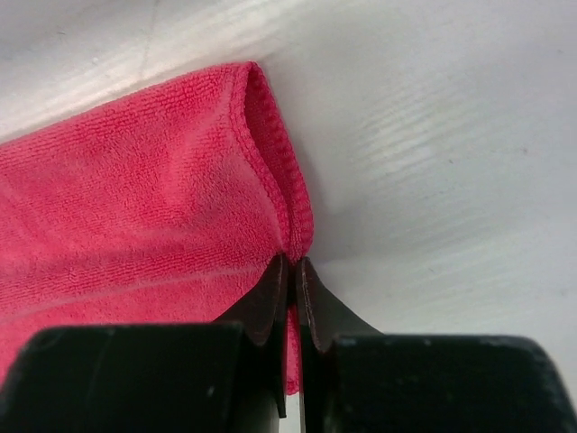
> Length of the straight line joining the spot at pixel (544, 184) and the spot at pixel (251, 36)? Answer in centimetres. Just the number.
11.9
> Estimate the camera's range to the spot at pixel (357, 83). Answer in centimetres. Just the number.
12.0
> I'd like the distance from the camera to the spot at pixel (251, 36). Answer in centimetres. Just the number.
11.6
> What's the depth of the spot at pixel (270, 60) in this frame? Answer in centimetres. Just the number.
11.9
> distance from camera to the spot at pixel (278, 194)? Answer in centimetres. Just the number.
13.1
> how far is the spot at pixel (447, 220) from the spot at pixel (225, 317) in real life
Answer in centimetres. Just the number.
9.8
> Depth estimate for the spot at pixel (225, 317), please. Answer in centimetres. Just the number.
8.5
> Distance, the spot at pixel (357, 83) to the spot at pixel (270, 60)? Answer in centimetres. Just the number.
3.0
